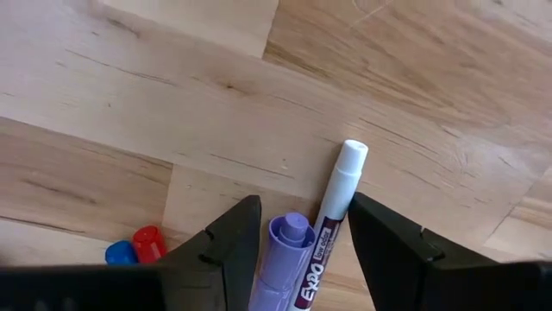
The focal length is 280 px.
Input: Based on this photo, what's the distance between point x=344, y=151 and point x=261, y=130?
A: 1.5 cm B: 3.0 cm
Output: B
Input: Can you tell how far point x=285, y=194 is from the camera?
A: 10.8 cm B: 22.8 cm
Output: A
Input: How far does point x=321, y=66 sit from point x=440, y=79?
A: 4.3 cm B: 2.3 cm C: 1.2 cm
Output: A
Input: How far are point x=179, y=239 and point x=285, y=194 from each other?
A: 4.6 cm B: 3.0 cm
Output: A
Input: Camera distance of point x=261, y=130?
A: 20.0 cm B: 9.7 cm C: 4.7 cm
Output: B
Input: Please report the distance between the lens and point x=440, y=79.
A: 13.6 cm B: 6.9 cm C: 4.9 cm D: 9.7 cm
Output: D
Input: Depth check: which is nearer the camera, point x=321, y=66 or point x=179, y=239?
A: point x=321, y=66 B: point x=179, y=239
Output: A
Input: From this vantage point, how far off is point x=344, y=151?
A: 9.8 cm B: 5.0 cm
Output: A
